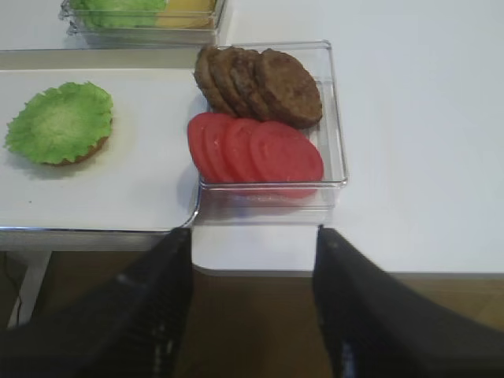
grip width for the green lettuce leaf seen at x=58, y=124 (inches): 4.6
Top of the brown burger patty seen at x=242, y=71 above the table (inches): 2.8
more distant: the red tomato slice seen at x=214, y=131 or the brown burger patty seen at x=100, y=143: brown burger patty
